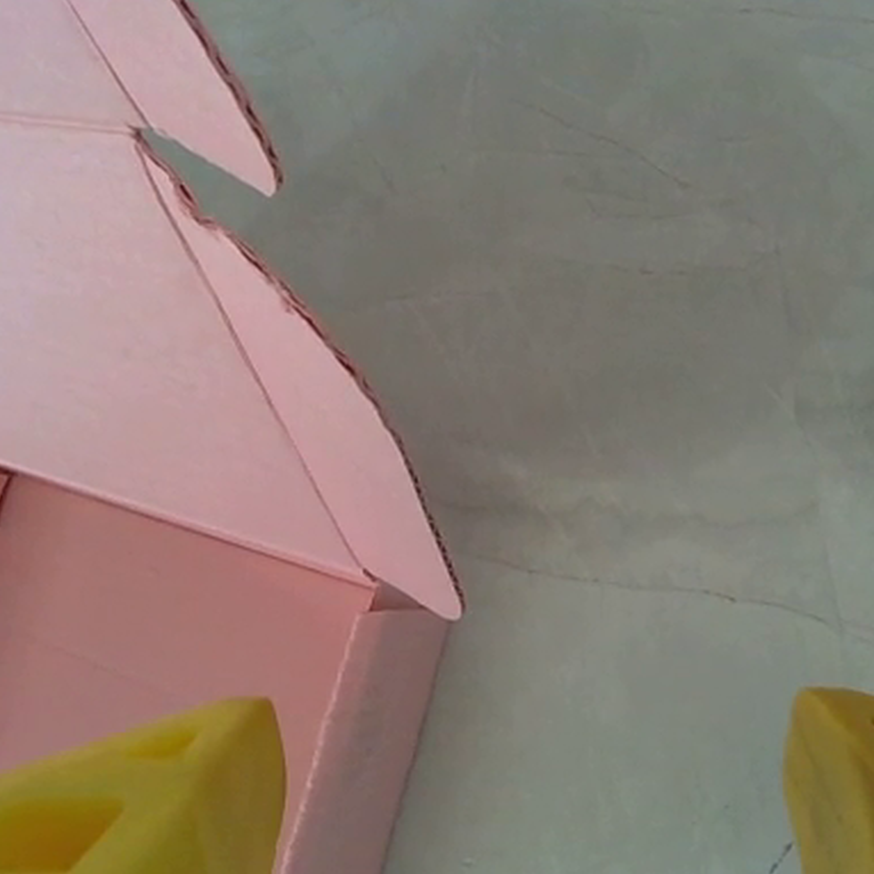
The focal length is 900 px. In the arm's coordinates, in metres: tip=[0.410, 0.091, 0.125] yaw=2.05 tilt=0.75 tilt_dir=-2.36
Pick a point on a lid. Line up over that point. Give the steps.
Lid: pixel (17, 288)
Going straight down, the gripper lands at: (666, 685)
Offset right in the picture ≈ -0.092 m
Offset up in the picture ≈ 0.068 m
Picture right, in the arm's axes = (cos(yaw), sin(yaw)) = (cos(2.05), sin(2.05)) = (-0.461, 0.887)
Picture up, in the arm's axes = (-sin(yaw), cos(yaw)) = (-0.887, -0.461)
Move = offset right × picture right + offset up × picture up = -0.092 × (-0.461, 0.887) + 0.068 × (-0.887, -0.461) = (-0.018, -0.113) m
Goal = tip + move = (0.410, 0.091) + (-0.018, -0.113) = (0.392, -0.022) m
Distance to move = √((-0.018)² + (-0.113)²) = 0.114 m
Lined up to begin with (within 0.02 m)? 0.114 ≥ 0.02, so no
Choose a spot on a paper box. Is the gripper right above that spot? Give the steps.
Paper box: pixel (140, 507)
Going straight down, the gripper lands at: (666, 685)
Offset right in the picture ≈ -0.116 m
Offset up in the picture ≈ 0.041 m
Picture right, in the arm's axes = (cos(yaw), sin(yaw)) = (cos(2.05), sin(2.05)) = (-0.461, 0.887)
Picture up, in the arm's axes = (-sin(yaw), cos(yaw)) = (-0.887, -0.461)
Move = offset right × picture right + offset up × picture up = -0.116 × (-0.461, 0.887) + 0.041 × (-0.887, -0.461) = (0.017, -0.122) m
Goal = tip + move = (0.410, 0.091) + (0.017, -0.122) = (0.427, -0.031) m
Distance to move = √(0.017² + (-0.122)²) = 0.123 m
Lined up (within 0.02 m)? 0.123 ≥ 0.02, so no
